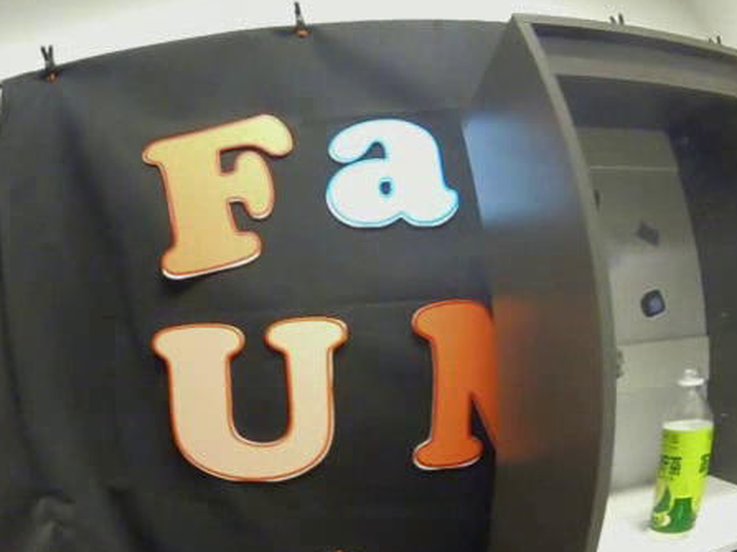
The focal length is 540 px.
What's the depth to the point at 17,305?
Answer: Around 31.7 inches
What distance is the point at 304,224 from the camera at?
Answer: Around 36.2 inches
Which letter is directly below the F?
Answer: The letter U
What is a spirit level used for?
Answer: It is used to check whether a surface is perfectly horizontal or vertical.
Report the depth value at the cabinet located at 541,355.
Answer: Around 23.5 inches
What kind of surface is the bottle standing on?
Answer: It is standing on a flat white surface.
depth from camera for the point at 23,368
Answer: Around 30.8 inches
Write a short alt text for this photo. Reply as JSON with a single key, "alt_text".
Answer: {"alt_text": "Large colourful letters on a black sheet beside an open dark cabinet with a green-labelled bottle inside"}
